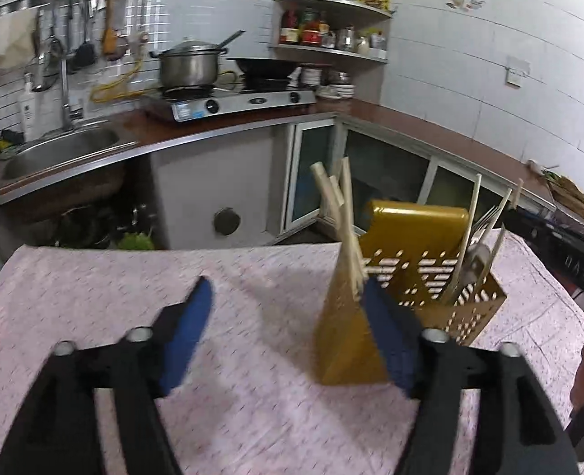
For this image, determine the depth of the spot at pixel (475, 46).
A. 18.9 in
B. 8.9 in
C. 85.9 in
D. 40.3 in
D.
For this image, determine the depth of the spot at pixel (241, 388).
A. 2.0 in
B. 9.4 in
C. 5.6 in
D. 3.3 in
B.
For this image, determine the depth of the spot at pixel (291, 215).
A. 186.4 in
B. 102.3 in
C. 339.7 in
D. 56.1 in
D.
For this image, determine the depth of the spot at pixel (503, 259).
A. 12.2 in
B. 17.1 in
B.
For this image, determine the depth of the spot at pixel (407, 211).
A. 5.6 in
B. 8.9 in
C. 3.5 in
B.
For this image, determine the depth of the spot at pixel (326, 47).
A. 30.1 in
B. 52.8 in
B.
